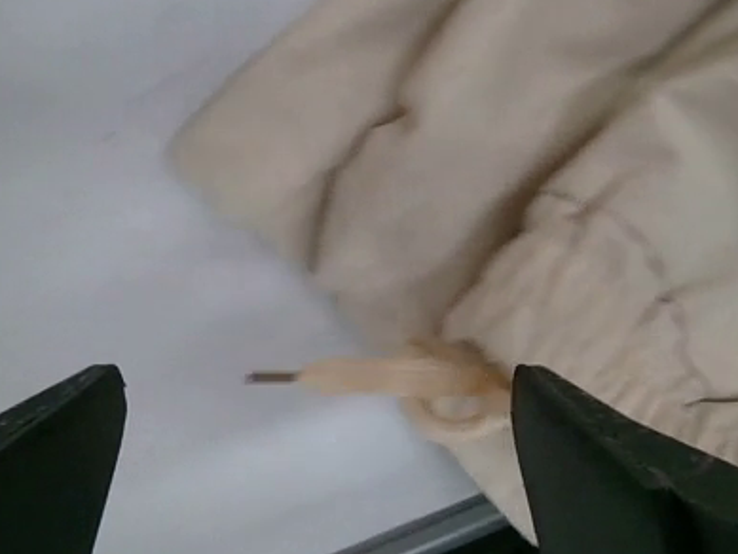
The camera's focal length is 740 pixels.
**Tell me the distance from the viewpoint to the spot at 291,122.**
roughly 210 mm

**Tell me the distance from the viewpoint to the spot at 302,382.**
roughly 263 mm

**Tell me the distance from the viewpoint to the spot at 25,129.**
roughly 209 mm

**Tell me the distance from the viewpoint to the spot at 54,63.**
roughly 200 mm

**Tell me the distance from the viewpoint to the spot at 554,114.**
roughly 185 mm

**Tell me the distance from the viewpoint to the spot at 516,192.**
roughly 192 mm

